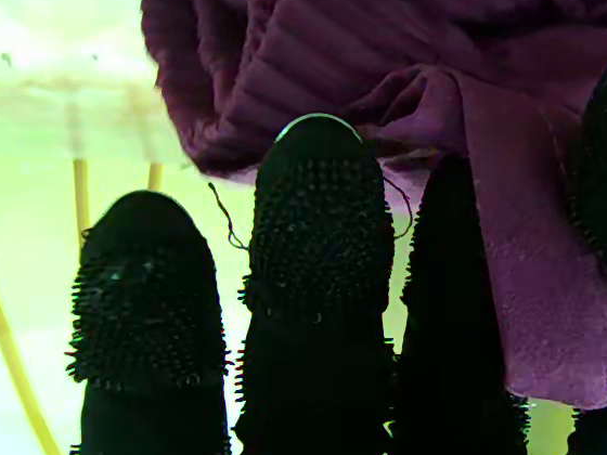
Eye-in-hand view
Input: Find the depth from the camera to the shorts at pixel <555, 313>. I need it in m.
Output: 0.085 metres
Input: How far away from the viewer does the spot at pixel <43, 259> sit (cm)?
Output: 56.6 centimetres
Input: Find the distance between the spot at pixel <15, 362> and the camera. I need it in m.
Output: 0.556 metres
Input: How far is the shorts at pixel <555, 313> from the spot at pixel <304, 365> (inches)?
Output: 1.6 inches
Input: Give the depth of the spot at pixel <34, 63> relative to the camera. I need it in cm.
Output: 27.8 centimetres
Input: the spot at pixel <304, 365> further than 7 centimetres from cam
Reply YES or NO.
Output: YES
